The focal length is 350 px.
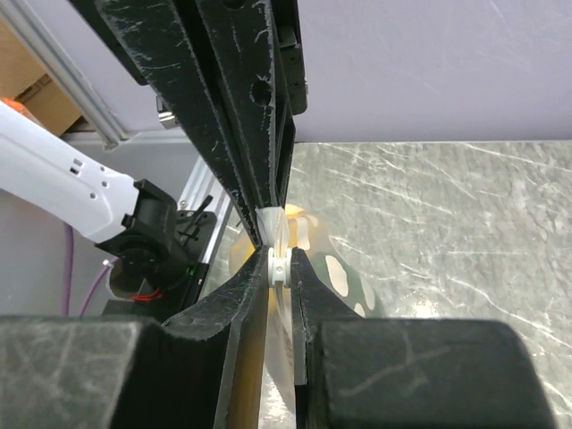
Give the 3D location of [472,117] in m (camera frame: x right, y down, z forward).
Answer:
(0.273, -0.145, 0.531)

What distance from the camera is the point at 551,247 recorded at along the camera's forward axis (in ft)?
1.34

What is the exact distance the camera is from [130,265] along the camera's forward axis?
39.6cm

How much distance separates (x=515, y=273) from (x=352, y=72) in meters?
0.34

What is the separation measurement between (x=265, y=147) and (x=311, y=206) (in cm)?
38.0

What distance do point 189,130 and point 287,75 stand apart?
0.05 metres

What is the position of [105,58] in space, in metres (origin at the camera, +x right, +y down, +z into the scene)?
(-0.311, -0.255, 0.576)

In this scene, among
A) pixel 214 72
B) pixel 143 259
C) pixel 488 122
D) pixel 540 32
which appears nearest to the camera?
pixel 214 72

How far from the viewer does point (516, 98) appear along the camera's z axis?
0.50 meters

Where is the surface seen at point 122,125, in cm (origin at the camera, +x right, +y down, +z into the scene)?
(-33.9, -17.4, 69.7)

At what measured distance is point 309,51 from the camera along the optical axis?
49.9 cm

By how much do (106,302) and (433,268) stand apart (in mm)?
433

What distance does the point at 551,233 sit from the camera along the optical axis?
1.372 ft

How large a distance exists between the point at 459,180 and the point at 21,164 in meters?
0.50

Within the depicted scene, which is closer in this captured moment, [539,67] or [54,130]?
[539,67]

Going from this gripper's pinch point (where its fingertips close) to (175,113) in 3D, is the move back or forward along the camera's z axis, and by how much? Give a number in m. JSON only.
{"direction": "back", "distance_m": 0.023}

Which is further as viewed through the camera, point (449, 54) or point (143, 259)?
point (449, 54)

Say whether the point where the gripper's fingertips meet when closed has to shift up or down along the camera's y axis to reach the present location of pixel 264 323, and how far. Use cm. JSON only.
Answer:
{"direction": "down", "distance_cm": 1.9}

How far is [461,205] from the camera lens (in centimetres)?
46.6

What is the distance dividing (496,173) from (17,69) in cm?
81.8

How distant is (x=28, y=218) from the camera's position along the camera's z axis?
2.041 ft

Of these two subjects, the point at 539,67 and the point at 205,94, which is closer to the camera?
the point at 205,94

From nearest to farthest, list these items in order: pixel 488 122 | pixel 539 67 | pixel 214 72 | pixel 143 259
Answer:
pixel 214 72 → pixel 143 259 → pixel 539 67 → pixel 488 122

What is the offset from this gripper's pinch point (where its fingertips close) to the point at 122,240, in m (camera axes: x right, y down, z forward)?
(-0.172, 0.011, 0.217)

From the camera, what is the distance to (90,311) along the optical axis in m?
0.48

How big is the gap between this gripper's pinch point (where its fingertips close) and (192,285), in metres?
0.35

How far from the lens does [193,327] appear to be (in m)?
0.07
